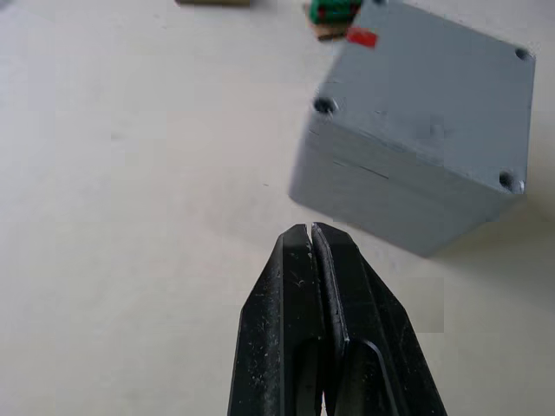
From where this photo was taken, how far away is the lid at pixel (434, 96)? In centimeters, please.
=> 12.0 cm
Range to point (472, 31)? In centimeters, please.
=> 14.2 cm
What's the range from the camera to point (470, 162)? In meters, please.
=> 0.108 m
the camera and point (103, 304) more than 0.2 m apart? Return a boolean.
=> false
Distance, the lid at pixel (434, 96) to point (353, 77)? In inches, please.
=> 1.2 in
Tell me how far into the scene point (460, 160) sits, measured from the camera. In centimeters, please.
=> 10.8 cm
